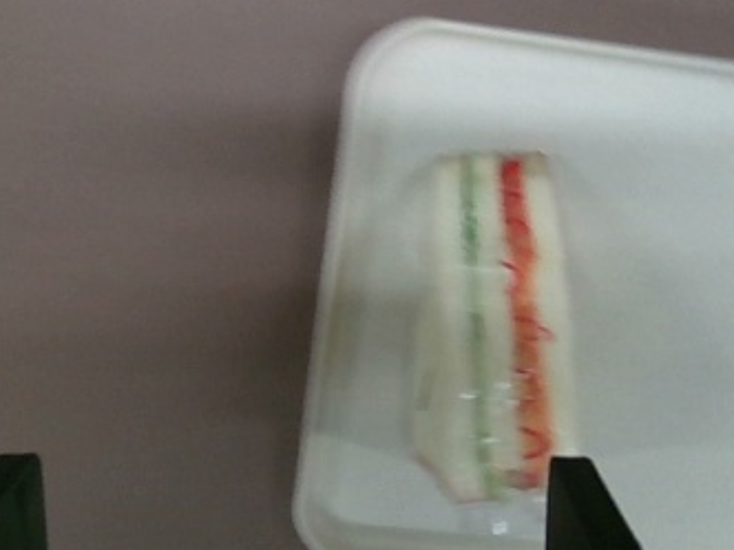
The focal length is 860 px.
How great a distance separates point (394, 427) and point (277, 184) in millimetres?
129

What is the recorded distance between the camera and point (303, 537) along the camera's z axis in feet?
1.404

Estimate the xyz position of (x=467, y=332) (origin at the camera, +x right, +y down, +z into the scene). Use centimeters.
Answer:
(3.9, 2.1, 33.3)

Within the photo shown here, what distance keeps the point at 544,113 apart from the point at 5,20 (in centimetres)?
23.6

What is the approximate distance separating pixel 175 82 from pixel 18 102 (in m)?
0.069

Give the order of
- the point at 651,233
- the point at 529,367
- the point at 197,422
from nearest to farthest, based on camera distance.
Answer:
the point at 529,367
the point at 651,233
the point at 197,422

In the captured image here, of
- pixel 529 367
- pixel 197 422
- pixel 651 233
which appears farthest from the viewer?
pixel 197 422

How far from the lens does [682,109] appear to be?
371 millimetres

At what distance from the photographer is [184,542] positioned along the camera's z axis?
0.438m

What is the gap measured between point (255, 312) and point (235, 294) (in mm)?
12

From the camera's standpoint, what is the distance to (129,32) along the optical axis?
359 millimetres

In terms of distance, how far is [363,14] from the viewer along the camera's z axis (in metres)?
0.358

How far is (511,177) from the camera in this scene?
1.206 ft

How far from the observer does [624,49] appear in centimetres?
36.0

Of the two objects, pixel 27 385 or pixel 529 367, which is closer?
pixel 529 367

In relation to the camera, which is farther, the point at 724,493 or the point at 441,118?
the point at 724,493

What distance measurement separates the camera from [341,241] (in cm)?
38.7

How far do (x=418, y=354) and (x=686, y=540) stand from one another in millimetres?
171

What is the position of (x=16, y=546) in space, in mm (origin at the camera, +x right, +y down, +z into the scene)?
(-57, 43, 142)

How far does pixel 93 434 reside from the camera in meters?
0.418

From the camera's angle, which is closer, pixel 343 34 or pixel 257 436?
pixel 343 34

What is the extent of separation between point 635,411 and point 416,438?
0.348 ft

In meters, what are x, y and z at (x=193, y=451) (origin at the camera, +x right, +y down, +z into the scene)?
(-0.084, 0.084, 0.423)
